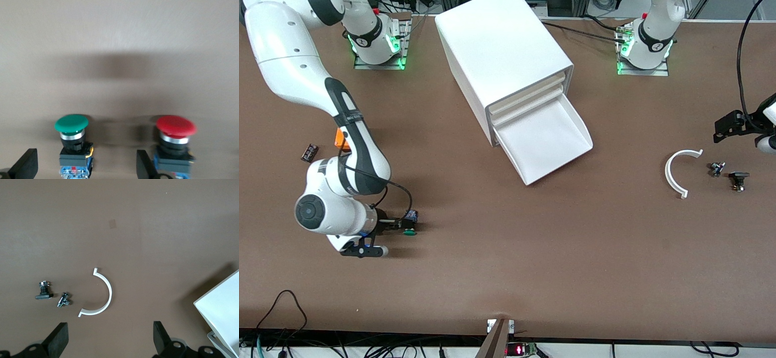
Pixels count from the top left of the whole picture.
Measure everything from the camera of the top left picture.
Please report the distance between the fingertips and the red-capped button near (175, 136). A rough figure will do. ~0.09 m.
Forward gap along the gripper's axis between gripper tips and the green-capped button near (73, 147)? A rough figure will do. ~0.03 m.
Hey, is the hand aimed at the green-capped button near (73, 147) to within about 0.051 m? Yes.
